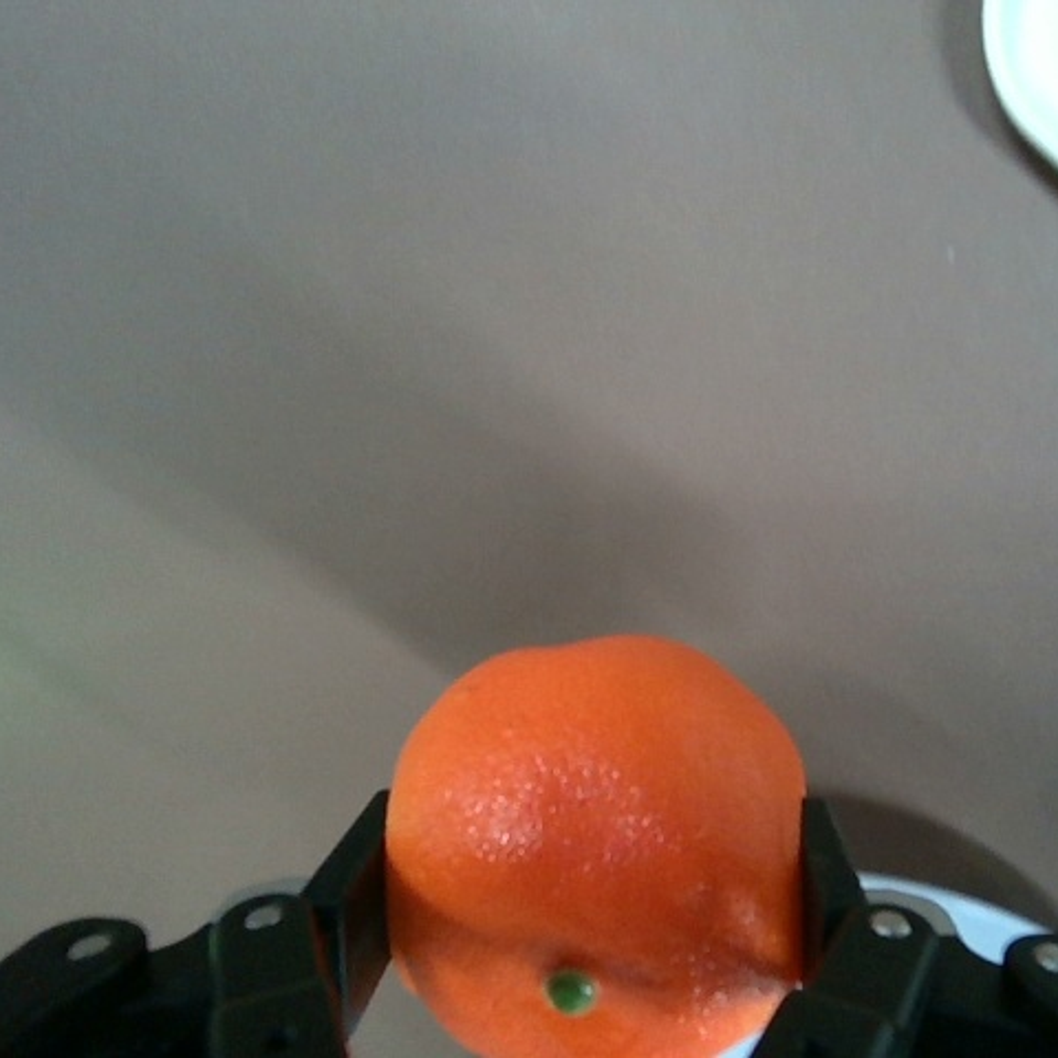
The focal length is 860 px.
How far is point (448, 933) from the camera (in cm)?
12.4
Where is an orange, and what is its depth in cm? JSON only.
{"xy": [596, 794], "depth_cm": 12.3}
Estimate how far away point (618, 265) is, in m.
0.21
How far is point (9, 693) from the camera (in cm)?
29.8
